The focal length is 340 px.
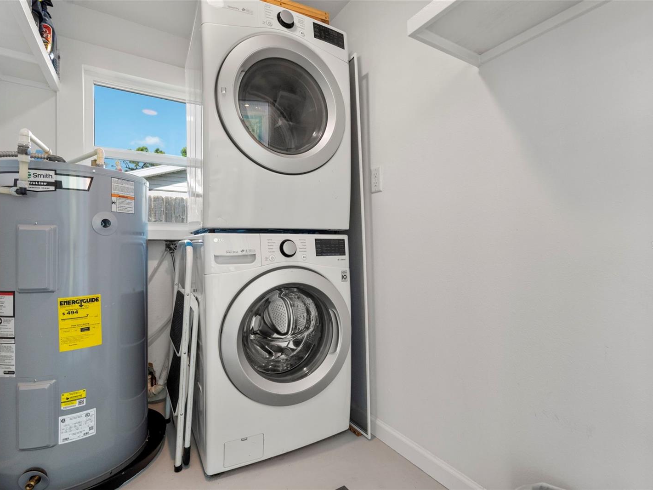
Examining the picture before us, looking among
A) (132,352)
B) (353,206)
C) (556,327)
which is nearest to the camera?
(556,327)

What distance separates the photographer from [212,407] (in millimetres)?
1271

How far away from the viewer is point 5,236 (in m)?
1.13

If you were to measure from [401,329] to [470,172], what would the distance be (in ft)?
2.35

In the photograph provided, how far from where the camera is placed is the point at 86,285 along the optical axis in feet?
4.00

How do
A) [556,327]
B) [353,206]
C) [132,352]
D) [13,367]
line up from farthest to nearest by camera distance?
[353,206]
[132,352]
[13,367]
[556,327]

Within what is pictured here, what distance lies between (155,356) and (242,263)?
1186mm

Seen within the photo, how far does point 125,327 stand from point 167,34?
190 cm

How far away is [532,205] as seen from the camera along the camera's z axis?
3.29 ft

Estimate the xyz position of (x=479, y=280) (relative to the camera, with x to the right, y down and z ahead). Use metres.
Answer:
(0.53, 0.12, 1.16)

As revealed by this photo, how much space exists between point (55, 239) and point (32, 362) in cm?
43

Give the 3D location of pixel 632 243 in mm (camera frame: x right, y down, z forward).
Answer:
(735, -4, 811)

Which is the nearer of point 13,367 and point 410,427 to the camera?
point 13,367

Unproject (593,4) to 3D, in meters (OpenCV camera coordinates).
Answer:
(0.68, -0.61, 0.85)

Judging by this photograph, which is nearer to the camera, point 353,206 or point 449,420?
point 449,420

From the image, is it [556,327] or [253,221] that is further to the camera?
[253,221]

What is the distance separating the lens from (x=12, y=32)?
1.32 meters

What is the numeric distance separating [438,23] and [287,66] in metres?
0.76

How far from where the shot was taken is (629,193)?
32.1 inches

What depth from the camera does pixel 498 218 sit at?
1095 millimetres

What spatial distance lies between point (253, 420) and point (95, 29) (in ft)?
7.56

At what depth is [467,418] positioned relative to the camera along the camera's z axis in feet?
3.95

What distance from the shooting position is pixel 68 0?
1.86m
